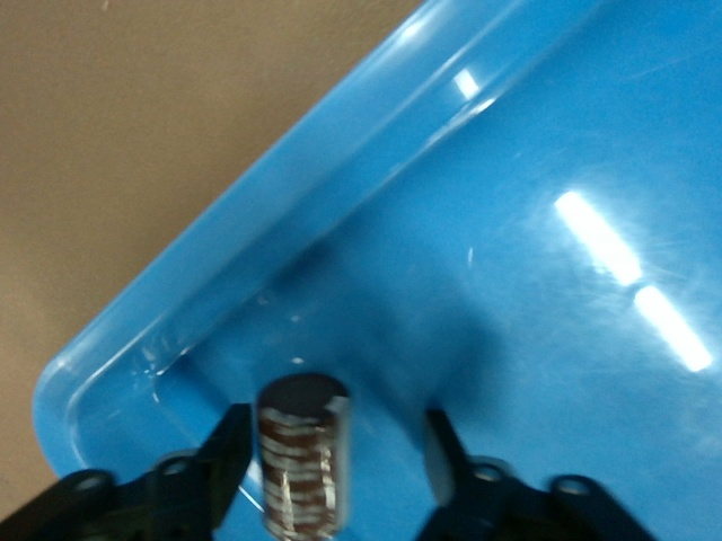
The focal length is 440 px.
The camera sees the upright electrolytic capacitor located at (304,469) at a depth of 0.13 m.
The camera sees the point at (335,287) at a depth of 0.14 m.
Going straight from the point at (678,71) to the point at (399,151) covers 0.07 m.
